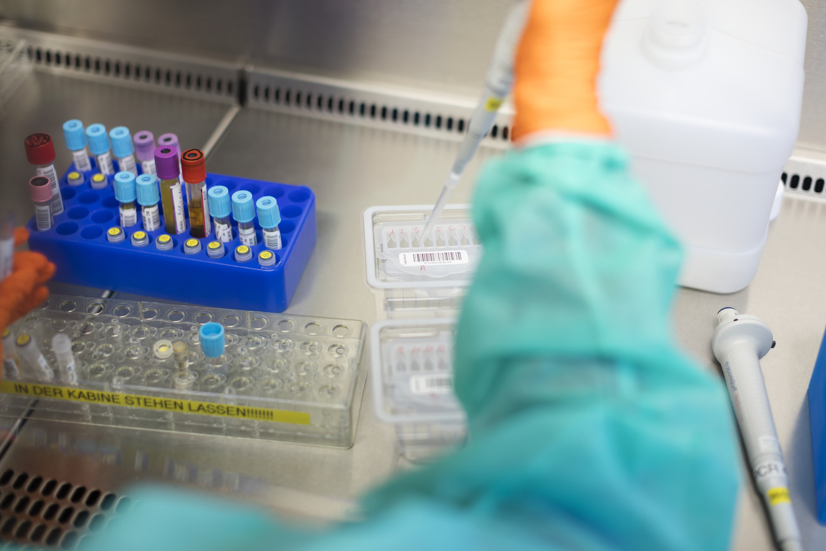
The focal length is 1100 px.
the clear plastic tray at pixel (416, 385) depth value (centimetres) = 71.0
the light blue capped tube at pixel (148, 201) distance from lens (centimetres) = 80.6
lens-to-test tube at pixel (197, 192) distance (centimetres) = 81.3
